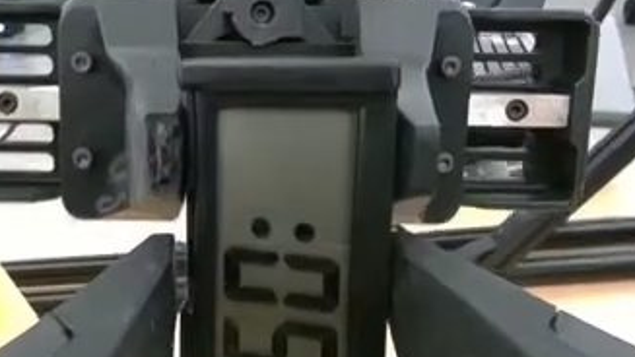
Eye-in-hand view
[request] Measure how far the black-framed rectangle @ <280, 264> and the spot at <571, 28> are from each other. Report lengths in centimeters. Digits only.
[reply] 11.7
[request] What's the depth of the spot at <579, 262> in this frame? Report lengths in centimeters. Digits only.
[reply] 56.4
[request] From this vantage point, how far off is the spot at <282, 278>? Report lengths in centimeters. Digits only.
[reply] 10.4
[request] The spot at <480, 270> and the spot at <529, 243>: distance? Report lengths in centimeters. Digits only.
[reply] 48.4
[request] So how far is the spot at <579, 262> from the spot at <226, 70>? Report lengths in centimeters. Digits only.
[reply] 52.5
[request] Checking: how far is the spot at <282, 278> from the spot at <261, 350>? Report lengths in centimeters. Digits only.
[reply] 1.3
[request] What depth would a depth sensor at the camera report for the black-framed rectangle @ <280, 264>? Report lengths in centimeters. Digits only.
[reply] 10.4
[request] Please tell me the depth of the spot at <529, 243> as seen from the camera. Report lengths in centimeters. Digits only.
[reply] 55.2
